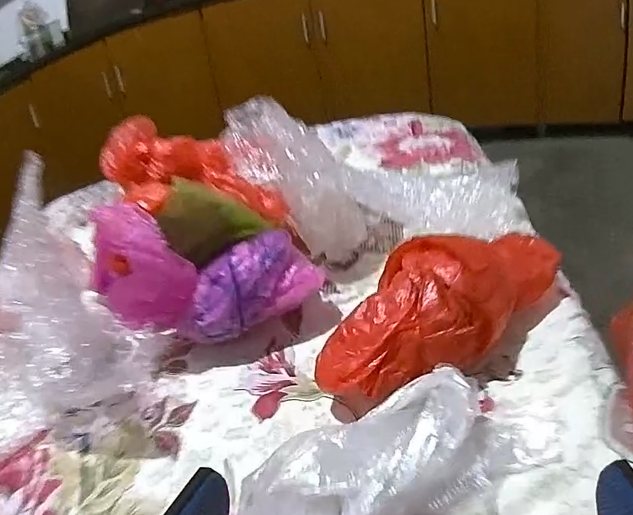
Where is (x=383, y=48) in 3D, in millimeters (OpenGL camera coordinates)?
(199, 736, -1548)

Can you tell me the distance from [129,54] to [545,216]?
1517mm

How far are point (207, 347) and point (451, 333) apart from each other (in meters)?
0.142

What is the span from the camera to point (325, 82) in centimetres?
162.0

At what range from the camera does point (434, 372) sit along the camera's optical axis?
17.2 centimetres

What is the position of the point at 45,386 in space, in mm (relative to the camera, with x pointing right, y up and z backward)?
(-148, -60, -218)

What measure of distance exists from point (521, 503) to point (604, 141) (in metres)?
1.926

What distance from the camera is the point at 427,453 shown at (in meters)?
0.142

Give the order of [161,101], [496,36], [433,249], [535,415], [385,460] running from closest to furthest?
[385,460]
[535,415]
[433,249]
[496,36]
[161,101]

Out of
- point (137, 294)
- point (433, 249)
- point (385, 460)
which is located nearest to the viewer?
point (385, 460)

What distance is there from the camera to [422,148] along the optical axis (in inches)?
17.42

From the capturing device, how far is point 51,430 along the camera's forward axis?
0.234 metres

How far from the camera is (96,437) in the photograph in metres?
0.222

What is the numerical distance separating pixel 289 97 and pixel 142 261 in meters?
1.532

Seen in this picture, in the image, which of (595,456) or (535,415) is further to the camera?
(535,415)

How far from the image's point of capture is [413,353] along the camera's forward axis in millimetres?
185

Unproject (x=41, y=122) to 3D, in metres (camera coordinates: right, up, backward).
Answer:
(-1.137, 0.584, -1.655)

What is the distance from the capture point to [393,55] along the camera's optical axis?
1.560 metres

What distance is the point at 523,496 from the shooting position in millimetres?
144

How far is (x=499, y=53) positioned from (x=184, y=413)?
169.1cm

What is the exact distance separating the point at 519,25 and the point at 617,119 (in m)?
0.589

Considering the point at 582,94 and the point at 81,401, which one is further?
the point at 582,94

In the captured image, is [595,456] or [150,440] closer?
[595,456]
